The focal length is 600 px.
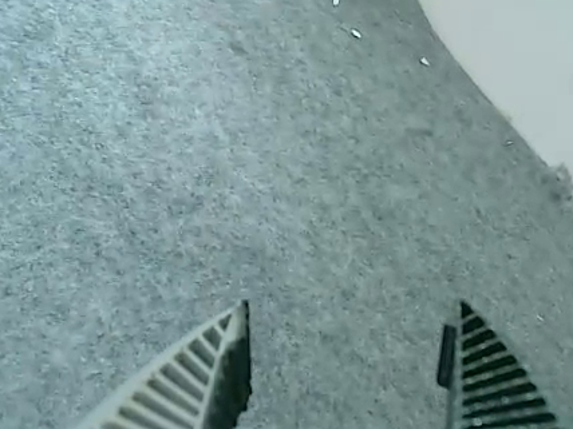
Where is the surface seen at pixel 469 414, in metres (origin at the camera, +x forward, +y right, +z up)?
(0.095, 0.030, -0.033)

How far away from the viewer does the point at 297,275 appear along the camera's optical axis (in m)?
0.309

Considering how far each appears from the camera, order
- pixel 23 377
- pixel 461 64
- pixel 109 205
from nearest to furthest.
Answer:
pixel 23 377
pixel 109 205
pixel 461 64

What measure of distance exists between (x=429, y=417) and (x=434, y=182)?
6.97 inches

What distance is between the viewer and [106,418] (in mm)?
94

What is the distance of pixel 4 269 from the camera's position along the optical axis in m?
0.249

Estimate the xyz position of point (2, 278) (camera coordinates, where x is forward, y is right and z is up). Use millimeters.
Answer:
(246, -113, -26)

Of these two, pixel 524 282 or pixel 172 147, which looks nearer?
pixel 172 147

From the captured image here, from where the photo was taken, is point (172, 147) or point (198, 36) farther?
point (198, 36)

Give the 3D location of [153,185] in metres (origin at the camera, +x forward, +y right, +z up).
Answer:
(0.309, -0.067, 0.015)

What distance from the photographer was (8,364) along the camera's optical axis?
0.743ft

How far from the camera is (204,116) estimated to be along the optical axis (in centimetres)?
35.7

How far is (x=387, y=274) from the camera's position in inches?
13.22

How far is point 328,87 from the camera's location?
0.429 m

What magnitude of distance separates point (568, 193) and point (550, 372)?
188 millimetres

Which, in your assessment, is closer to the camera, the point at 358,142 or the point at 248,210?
the point at 248,210

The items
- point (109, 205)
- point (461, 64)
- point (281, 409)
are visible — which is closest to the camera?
point (281, 409)

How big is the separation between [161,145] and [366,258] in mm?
128

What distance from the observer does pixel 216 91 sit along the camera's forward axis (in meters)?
0.376

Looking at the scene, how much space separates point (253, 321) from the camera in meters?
0.281

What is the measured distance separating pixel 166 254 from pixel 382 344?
4.58 inches

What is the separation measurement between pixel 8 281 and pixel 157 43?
19.0cm

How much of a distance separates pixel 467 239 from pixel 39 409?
0.270 m
